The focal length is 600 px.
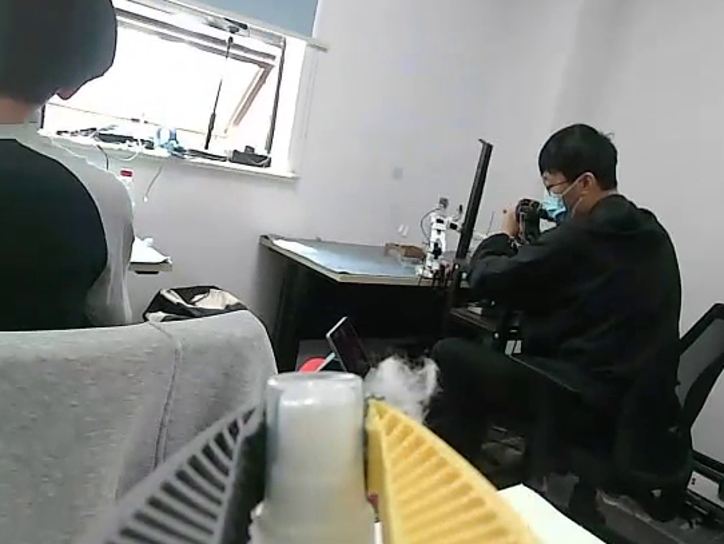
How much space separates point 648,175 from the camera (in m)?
2.769

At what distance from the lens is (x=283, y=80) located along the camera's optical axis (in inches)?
101.19

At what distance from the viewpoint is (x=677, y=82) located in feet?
8.808

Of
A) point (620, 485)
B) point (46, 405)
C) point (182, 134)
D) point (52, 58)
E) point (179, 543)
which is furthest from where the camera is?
point (182, 134)

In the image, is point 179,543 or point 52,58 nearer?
point 179,543

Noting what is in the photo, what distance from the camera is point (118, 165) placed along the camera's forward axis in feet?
7.569

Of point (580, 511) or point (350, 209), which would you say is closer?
point (580, 511)

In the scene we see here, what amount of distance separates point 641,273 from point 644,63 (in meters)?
1.606

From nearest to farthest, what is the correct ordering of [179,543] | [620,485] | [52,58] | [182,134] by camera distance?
[179,543]
[52,58]
[620,485]
[182,134]

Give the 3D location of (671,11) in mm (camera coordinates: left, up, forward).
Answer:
(-1342, 1131, 2710)

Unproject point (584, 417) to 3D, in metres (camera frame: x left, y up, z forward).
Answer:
(-0.599, -0.393, 1.643)

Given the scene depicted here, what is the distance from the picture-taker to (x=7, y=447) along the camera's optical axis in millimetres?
450

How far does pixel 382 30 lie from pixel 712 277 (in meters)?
1.753

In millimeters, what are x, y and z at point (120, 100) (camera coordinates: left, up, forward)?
(926, 656, 2313)

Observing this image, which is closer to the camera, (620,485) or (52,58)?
(52,58)

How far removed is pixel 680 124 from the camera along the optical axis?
267.0 cm

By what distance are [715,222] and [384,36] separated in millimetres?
1610

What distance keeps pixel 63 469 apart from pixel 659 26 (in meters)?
3.015

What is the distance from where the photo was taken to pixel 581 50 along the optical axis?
3.011 meters

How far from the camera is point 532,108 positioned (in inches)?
125.73

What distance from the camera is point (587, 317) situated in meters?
1.663

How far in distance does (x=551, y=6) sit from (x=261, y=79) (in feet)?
5.151

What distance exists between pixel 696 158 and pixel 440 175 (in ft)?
3.641
